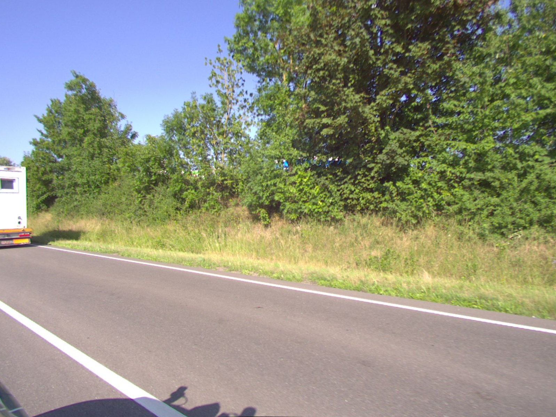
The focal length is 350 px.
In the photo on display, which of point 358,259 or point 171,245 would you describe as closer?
point 358,259

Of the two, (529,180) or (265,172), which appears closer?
(529,180)

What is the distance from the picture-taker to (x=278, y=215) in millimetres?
14160

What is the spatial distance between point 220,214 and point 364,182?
721 centimetres

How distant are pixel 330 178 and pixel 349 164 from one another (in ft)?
4.61

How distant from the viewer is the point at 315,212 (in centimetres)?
1174

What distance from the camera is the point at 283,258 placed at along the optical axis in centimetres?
1057

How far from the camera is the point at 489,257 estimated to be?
7912 millimetres

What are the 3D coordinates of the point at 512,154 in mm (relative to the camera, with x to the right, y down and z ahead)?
(5659, -1273, 8672)

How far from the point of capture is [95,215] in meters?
21.6

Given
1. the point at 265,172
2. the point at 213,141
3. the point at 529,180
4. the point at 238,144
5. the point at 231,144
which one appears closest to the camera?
the point at 529,180

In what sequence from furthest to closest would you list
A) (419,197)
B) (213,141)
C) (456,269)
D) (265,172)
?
(213,141), (265,172), (419,197), (456,269)

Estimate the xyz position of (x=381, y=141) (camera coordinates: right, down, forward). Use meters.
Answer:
(3.42, -2.16, 11.65)

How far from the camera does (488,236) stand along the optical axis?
8616 millimetres

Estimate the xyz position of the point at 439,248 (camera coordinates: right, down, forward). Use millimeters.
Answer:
(4099, 981, 9020)

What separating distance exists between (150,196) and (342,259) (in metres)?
12.6

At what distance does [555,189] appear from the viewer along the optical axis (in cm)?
807

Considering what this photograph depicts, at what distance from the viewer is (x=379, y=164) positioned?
10654 millimetres

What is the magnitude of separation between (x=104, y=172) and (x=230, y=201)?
437 inches

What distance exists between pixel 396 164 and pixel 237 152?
777 cm

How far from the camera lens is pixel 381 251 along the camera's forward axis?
9.33 metres

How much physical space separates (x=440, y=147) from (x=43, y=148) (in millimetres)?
29115

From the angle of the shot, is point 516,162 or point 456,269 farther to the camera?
point 516,162
